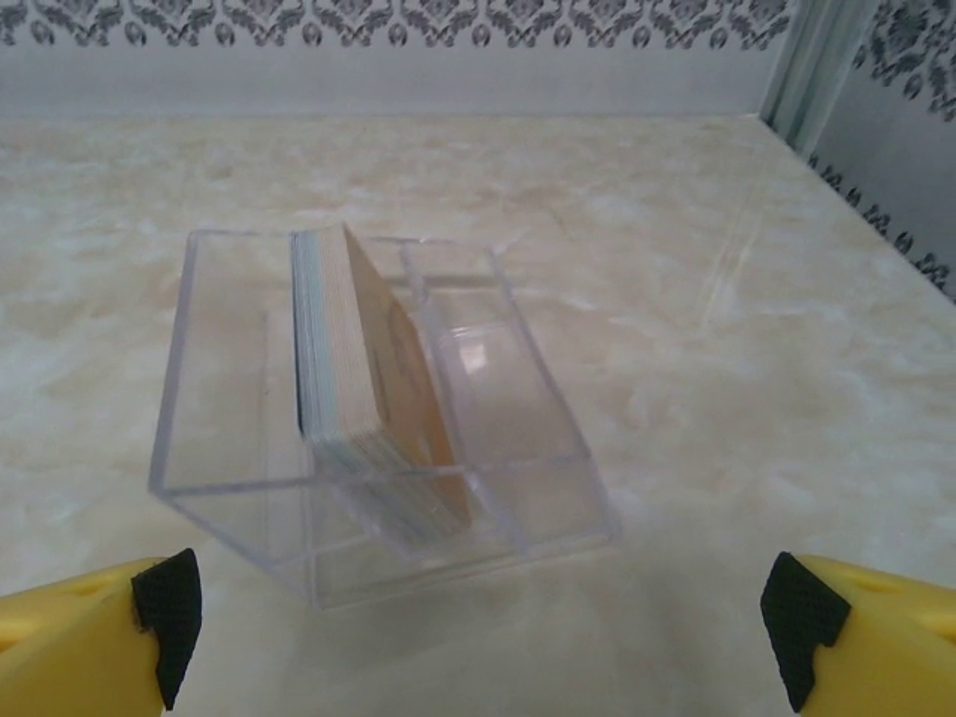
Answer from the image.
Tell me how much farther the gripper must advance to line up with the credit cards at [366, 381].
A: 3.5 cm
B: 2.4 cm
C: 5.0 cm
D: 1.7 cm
C
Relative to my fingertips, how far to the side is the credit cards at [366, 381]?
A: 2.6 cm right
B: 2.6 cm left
B
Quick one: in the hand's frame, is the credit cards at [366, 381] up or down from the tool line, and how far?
1.1 cm up
